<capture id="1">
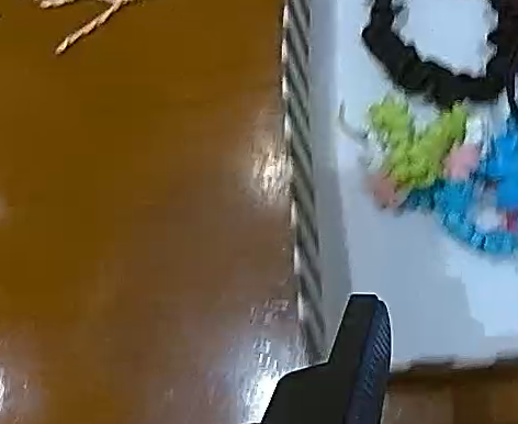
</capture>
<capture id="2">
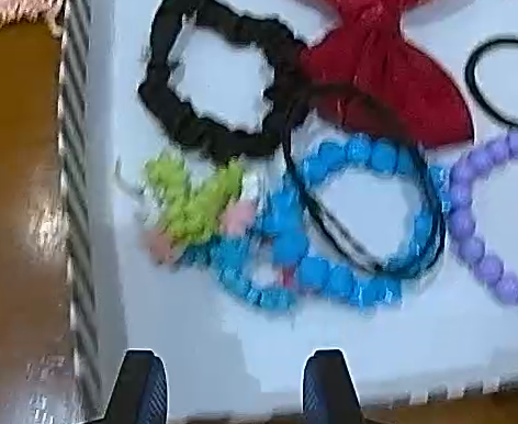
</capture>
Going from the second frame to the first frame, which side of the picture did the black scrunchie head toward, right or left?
right
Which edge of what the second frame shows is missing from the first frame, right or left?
right
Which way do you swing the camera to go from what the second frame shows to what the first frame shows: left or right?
left
